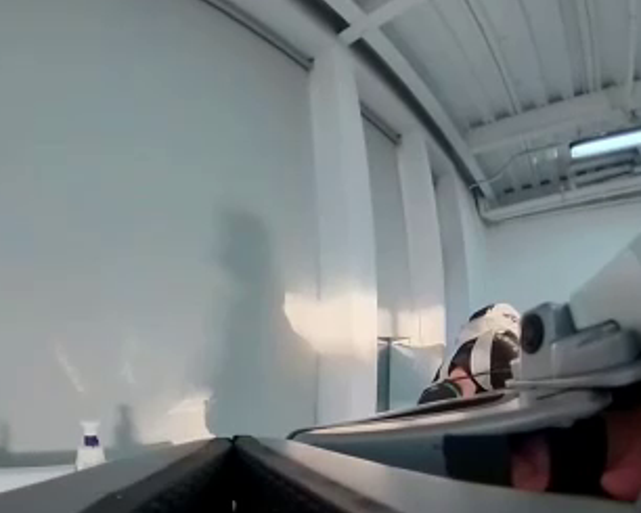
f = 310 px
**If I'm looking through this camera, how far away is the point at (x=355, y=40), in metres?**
1.645 metres

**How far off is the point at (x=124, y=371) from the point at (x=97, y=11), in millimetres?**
1120 millimetres

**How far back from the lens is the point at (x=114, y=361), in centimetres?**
60.5 centimetres

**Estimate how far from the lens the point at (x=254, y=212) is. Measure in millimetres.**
1097 millimetres

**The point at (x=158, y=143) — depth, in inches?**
32.7 inches

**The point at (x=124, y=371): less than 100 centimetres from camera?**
yes

